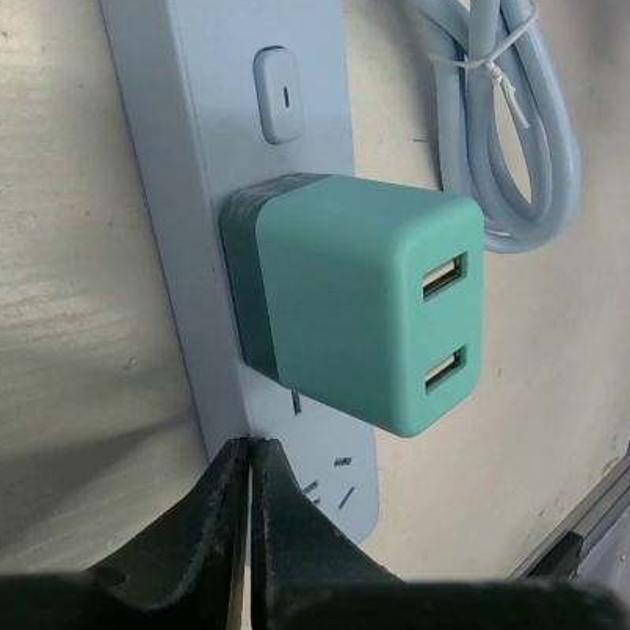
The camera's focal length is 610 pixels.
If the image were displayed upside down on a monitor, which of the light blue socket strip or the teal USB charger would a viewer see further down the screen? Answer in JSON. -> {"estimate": "the light blue socket strip"}
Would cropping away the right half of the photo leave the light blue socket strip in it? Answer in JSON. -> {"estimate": "yes"}
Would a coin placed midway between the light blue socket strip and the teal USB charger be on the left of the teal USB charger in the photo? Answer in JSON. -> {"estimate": "yes"}
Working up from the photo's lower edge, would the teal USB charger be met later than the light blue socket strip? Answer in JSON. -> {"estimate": "no"}
